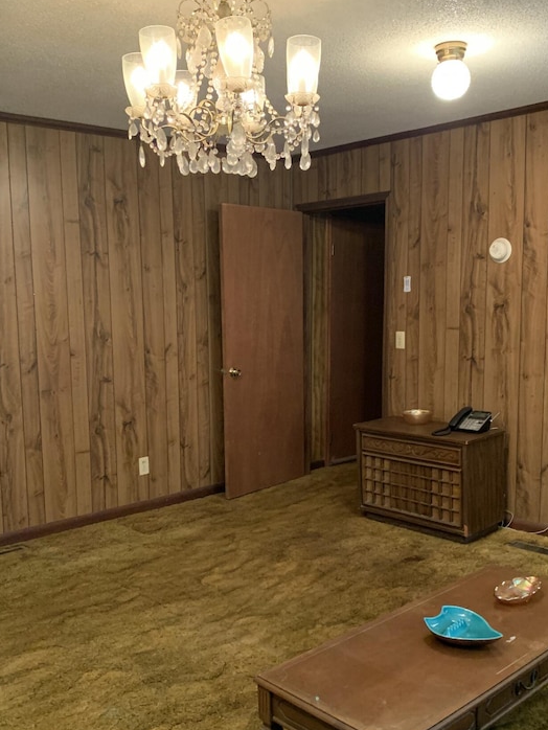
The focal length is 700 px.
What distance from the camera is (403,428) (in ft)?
14.2

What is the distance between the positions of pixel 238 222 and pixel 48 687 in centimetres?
323

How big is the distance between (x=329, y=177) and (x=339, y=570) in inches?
117

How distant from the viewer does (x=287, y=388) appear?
17.4 feet

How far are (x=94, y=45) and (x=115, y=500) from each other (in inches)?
109

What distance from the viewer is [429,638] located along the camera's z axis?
2019 mm

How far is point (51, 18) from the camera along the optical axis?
104 inches

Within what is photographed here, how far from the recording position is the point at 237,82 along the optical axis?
221 cm

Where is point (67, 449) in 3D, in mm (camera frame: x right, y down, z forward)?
(-1275, 521, 4325)

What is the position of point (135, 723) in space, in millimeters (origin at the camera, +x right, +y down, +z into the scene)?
(-460, 1190, 2301)

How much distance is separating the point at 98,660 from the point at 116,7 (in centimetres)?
246

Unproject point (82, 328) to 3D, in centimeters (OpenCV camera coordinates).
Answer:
(-118, -22, 434)

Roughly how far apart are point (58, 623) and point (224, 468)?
84.1 inches

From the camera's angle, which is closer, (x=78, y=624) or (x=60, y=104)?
(x=78, y=624)

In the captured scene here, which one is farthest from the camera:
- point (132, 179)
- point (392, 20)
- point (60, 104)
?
point (132, 179)

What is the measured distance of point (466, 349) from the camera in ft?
14.6

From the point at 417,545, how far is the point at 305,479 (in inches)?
61.8

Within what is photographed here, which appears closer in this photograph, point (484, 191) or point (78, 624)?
point (78, 624)

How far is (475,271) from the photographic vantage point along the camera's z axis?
4368 mm

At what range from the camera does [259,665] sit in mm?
2651

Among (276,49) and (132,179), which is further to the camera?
(132,179)

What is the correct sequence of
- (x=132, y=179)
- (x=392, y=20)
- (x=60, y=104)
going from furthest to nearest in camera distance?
(x=132, y=179), (x=60, y=104), (x=392, y=20)

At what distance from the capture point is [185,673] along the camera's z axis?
2.62 m
